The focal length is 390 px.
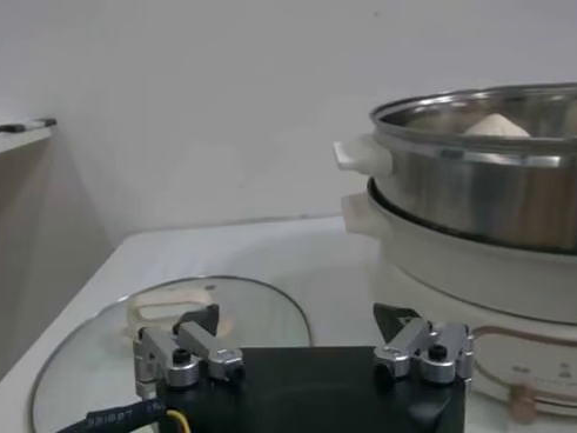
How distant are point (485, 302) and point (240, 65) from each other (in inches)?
19.17

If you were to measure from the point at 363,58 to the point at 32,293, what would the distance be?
76.6cm

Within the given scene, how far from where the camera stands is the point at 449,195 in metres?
0.277

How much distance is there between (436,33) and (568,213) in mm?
440

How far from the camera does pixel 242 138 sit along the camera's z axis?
0.647 m

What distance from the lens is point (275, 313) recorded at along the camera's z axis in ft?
1.463

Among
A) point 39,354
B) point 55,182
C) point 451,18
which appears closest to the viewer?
point 39,354

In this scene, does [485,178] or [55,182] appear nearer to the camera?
[485,178]

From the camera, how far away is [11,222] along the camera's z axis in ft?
2.300

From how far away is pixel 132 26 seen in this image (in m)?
0.580

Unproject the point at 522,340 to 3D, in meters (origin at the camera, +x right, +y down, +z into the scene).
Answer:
(0.170, 0.090, 0.282)

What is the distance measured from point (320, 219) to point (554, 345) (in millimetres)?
445

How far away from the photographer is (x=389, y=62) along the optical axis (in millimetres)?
599

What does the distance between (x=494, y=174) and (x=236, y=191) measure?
48.8 cm

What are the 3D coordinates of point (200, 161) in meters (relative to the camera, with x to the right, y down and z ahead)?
(-0.152, -0.094, 0.662)

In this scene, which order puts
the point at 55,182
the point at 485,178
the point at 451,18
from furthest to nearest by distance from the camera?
the point at 55,182, the point at 451,18, the point at 485,178

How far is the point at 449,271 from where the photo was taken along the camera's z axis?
301 mm

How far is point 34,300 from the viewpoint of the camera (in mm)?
766

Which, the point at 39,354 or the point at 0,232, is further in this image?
the point at 0,232

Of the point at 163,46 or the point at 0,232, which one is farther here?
the point at 0,232

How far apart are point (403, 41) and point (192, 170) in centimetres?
39.5

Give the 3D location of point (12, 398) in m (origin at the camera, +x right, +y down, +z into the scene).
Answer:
(-0.268, 0.175, 0.360)

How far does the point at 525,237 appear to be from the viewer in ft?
0.827
